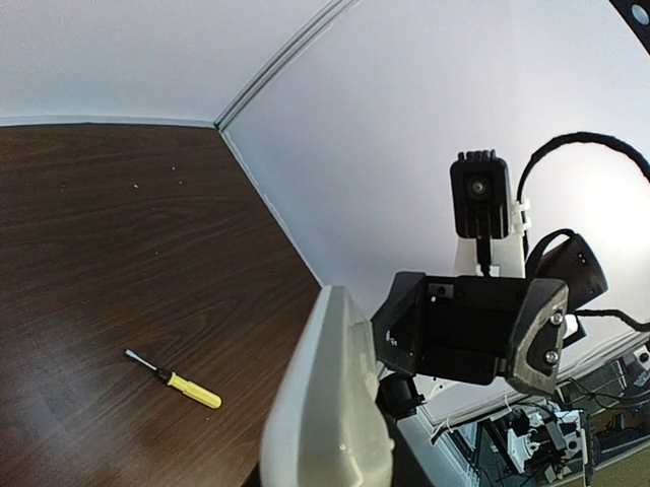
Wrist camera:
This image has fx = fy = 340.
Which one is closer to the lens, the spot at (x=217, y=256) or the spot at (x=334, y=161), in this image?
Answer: spot at (x=217, y=256)
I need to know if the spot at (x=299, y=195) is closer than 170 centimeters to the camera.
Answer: yes
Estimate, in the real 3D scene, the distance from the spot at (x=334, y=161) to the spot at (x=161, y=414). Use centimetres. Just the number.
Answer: 62.9
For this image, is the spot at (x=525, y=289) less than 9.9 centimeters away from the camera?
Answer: no
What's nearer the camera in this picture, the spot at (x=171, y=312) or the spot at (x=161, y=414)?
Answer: spot at (x=161, y=414)
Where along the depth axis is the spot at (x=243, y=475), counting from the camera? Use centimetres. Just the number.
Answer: 39.4
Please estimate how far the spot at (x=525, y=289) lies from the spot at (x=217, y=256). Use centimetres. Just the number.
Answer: 52.9
